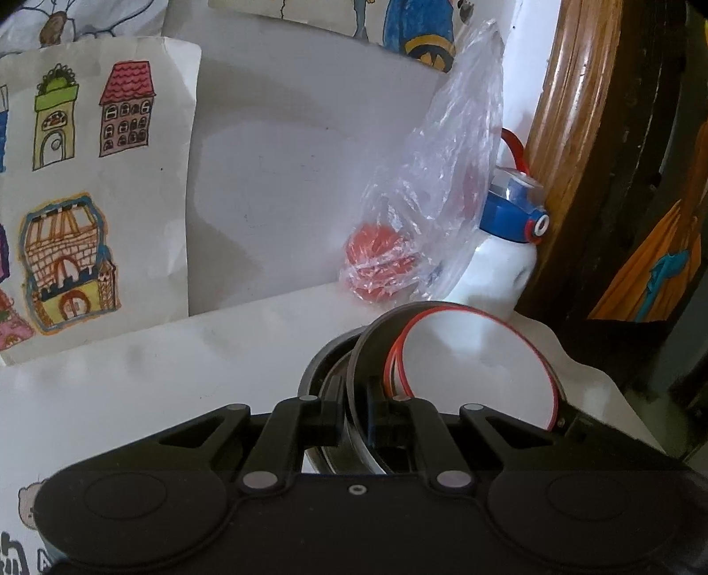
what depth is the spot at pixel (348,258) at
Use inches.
The spot at pixel (348,258) sits about 12.1 inches away.

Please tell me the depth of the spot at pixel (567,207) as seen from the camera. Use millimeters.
I'd estimate 315 millimeters.

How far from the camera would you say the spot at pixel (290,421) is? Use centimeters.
About 8.7 centimeters.

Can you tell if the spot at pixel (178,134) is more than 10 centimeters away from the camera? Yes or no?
yes

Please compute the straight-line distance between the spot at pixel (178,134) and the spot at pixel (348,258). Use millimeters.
~185 millimeters

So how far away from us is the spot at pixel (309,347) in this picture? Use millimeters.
266 millimeters or so.

